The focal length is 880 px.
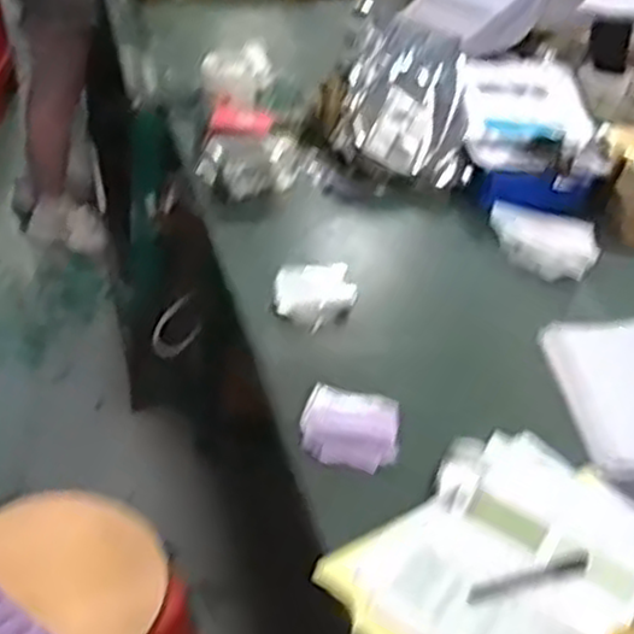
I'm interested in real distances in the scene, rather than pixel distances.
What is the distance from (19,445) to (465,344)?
1.123 m

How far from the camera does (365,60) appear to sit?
1.493 meters

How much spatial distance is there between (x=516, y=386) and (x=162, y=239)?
2.955 ft

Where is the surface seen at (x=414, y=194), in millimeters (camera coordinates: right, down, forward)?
(151, -191, 1419)

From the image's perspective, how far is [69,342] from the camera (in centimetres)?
213.9

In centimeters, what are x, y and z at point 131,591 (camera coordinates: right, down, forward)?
(-24.0, 35.6, 111.6)

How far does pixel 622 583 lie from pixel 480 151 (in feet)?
2.515

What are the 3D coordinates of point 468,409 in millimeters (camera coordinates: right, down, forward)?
(193, 119, 1138)

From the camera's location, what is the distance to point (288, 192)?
138.8 cm

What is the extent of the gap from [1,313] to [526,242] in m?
1.397

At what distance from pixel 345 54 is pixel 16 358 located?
1.085 metres

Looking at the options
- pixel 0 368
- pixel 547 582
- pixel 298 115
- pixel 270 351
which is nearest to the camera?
pixel 547 582

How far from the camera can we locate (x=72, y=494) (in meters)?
1.221

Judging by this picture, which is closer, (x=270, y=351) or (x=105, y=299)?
(x=270, y=351)

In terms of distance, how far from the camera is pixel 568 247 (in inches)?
51.26

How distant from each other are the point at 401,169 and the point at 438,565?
0.732 m

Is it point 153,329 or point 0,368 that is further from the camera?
point 0,368

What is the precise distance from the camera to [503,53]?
1.683m

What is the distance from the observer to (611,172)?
140.8cm

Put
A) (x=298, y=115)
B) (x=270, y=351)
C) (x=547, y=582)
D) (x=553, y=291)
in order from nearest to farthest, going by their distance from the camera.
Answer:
(x=547, y=582) < (x=270, y=351) < (x=553, y=291) < (x=298, y=115)

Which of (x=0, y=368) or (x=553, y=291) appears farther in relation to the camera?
(x=0, y=368)

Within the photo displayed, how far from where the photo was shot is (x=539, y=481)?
3.201 feet

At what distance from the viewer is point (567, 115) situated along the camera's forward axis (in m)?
1.596
